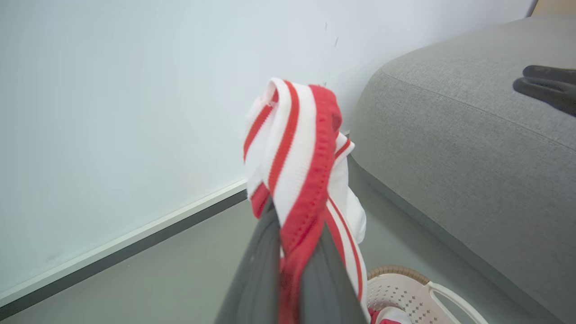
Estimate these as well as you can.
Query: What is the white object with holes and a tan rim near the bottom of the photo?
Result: A basket
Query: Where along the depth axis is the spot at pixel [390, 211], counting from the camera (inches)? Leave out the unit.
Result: 21.1
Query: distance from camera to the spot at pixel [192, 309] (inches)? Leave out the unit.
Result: 15.6
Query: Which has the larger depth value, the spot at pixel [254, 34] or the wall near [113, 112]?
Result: spot at pixel [254, 34]
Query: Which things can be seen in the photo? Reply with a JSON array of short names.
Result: ["red and white striped cloth", "gripper", "white basket", "grey upholstered furniture", "wall", "floor"]
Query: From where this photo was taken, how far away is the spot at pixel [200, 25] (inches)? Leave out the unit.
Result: 12.8
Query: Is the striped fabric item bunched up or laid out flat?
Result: Bunched up
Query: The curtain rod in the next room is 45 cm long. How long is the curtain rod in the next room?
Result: The curtain rod in the next room is 45 cm long.
